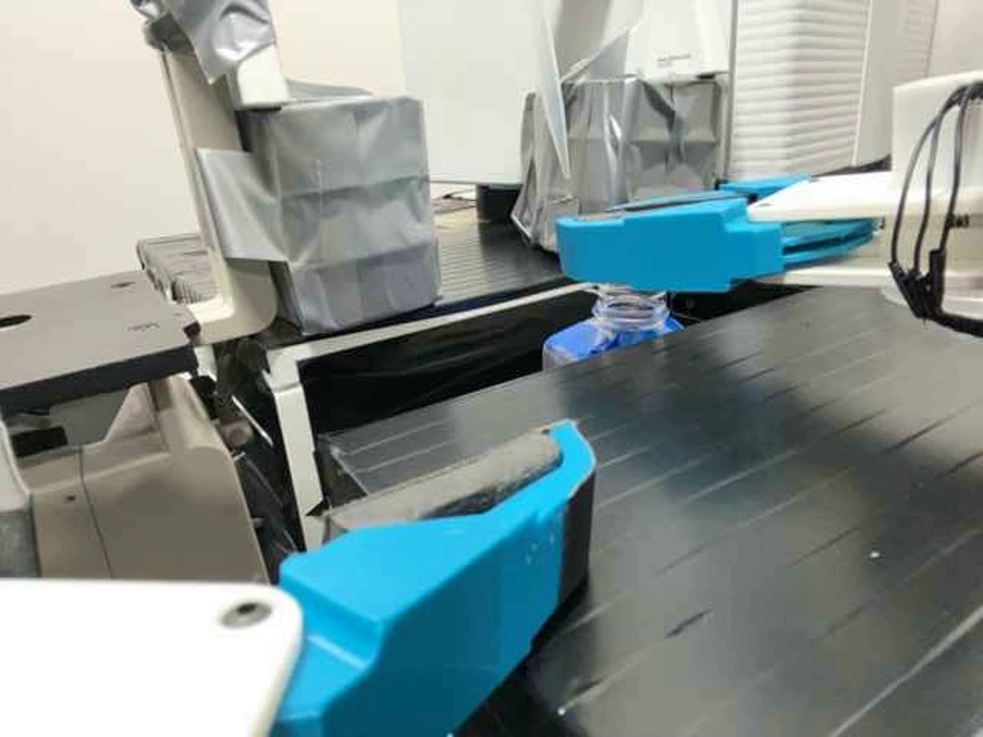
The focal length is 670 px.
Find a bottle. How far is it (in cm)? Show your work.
Location: (630, 315)
Opposite edges: (555, 333), (666, 301)
Size in pixels = √((666 − 555)² + (333 − 301)²) = 116 px
Actual size ≈ 6.1 cm
Depth = focal length × actual size ÷ size in pixels = 670 × 6.1 ÷ 116 = 35.2 cm
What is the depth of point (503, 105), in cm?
55.0
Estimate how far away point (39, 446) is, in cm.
34.6
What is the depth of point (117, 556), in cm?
31.9
